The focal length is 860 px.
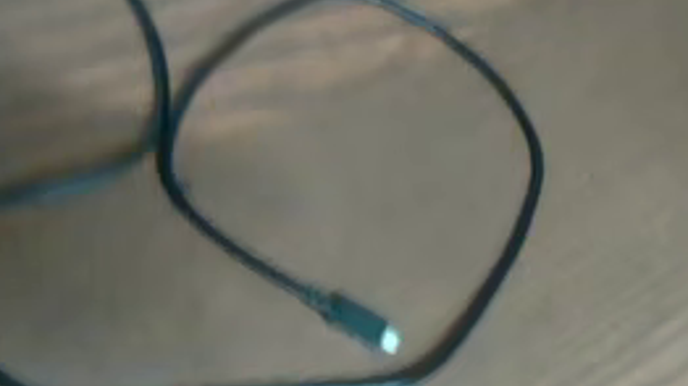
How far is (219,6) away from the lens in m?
0.35

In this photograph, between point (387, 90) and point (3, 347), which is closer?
point (3, 347)

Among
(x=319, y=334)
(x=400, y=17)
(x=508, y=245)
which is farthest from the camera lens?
(x=400, y=17)

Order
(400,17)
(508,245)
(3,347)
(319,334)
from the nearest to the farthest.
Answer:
(3,347) < (319,334) < (508,245) < (400,17)

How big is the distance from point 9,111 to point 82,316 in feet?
0.24

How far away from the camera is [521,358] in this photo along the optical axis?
0.33 meters

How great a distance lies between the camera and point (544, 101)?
0.37 meters

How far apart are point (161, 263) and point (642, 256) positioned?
0.20m

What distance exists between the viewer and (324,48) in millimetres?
354

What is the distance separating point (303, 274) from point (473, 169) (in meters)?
0.09

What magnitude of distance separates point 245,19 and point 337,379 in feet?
0.47

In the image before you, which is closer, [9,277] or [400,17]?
[9,277]

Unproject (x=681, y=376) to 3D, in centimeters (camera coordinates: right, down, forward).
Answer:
(14.3, 7.9, 34.3)

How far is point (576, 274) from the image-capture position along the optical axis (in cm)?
34.7

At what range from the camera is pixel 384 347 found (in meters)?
0.32

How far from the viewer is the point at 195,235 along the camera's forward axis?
0.31m

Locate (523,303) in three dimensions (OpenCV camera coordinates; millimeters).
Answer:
(73, 44, 337)

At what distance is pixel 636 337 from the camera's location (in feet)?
1.13

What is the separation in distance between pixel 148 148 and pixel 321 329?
0.09 m

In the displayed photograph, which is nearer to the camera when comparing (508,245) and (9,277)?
(9,277)

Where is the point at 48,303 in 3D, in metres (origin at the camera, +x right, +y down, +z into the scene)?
(-0.091, 0.035, 0.294)

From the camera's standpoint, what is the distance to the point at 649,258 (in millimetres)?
359

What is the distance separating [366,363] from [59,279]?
4.13 inches
